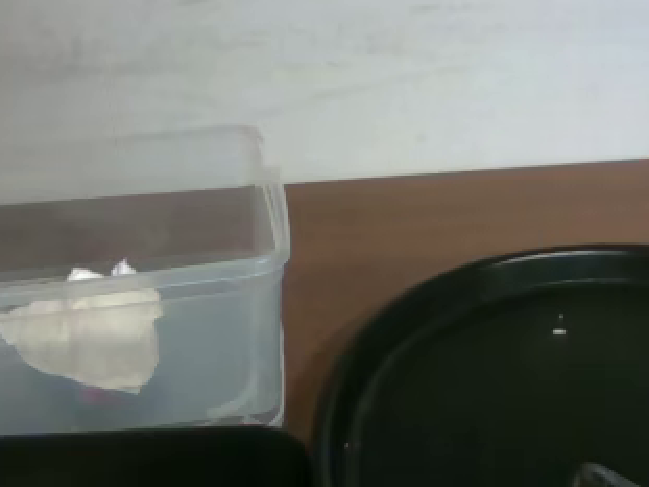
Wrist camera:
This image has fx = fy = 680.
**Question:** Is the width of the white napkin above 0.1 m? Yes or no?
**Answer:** No

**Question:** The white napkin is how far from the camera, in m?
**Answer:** 0.304

